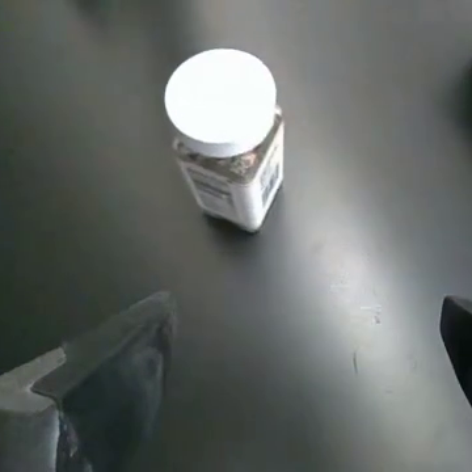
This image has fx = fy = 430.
Query: Estimate the camera's range to the white-lidded jar at 223,131. (Unit: centimeters) Just the number.
Result: 17.6
Query: Shift the hand to face the white-lidded jar at 223,131: how much over and up or down? (Unit: centimeters) Just the number. Count right and up as positive.
Result: -2.8, +3.5
